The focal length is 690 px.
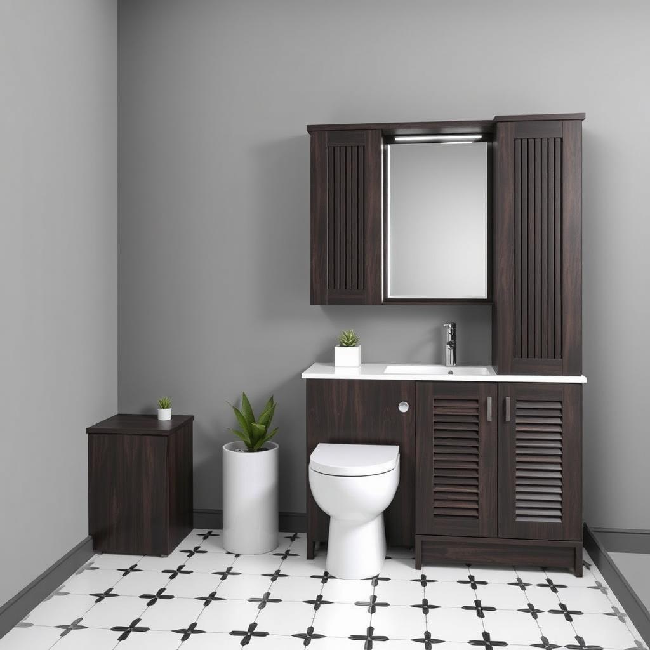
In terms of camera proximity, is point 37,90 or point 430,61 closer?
point 37,90

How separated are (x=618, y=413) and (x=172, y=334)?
7.20ft

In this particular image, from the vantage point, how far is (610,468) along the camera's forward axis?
3.23m

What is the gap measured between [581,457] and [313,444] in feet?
3.73

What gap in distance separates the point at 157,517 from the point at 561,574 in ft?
5.80

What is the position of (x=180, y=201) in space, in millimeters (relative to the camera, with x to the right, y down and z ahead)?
(-727, -621, 3459)

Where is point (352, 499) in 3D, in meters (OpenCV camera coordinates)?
(0.11, 0.69, 2.71)

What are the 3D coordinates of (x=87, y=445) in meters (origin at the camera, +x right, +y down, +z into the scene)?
(-1.08, 0.55, 3.11)

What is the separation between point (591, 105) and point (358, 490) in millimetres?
2060

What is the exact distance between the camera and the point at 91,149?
10.5ft

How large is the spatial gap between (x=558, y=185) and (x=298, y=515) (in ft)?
6.49

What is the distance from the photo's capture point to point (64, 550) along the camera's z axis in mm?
2889

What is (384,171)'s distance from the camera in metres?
3.25

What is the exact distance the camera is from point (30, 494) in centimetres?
262

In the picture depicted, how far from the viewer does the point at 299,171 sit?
11.1ft

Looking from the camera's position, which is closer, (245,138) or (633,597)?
(633,597)

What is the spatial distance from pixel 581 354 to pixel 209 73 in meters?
2.22

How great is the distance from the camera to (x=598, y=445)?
3236 millimetres

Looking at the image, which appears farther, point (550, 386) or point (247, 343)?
point (247, 343)

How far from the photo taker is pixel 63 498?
2.88 m

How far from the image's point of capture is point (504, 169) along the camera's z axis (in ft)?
9.67
